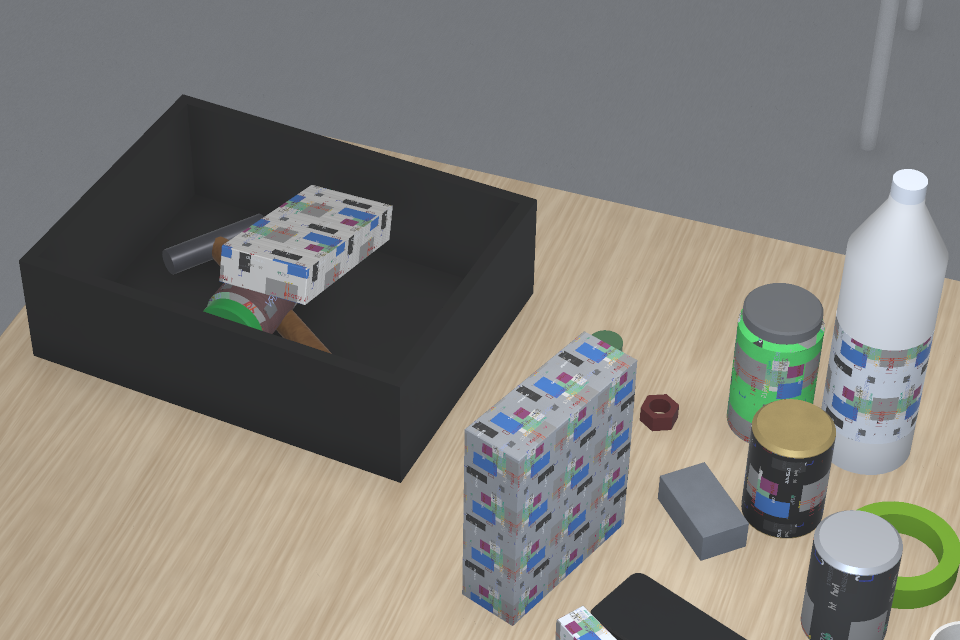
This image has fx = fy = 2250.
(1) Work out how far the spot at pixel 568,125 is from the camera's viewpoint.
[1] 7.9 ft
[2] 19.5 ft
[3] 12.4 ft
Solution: 3
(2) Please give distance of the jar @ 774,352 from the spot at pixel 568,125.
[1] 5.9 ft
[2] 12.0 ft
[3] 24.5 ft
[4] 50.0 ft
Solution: 1
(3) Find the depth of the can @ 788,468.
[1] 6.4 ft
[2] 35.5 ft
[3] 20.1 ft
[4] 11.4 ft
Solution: 1
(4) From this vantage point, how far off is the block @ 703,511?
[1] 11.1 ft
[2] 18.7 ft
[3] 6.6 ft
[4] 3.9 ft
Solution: 3
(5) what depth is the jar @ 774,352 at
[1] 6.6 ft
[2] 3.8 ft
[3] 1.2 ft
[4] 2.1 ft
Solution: 1
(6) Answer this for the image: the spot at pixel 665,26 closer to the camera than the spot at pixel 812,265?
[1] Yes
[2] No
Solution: 2
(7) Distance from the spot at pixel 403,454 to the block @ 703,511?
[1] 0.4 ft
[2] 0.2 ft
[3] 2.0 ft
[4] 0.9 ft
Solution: 4
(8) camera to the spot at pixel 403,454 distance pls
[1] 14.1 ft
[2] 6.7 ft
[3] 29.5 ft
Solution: 2
